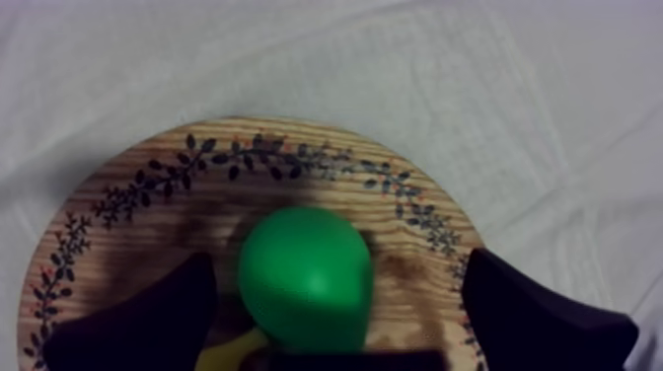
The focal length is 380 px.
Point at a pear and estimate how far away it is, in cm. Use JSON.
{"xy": [306, 277], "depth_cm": 15.8}
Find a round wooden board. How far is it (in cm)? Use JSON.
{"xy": [129, 197], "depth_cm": 19.2}
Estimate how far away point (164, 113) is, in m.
0.21
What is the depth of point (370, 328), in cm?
21.9
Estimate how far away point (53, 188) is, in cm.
18.7
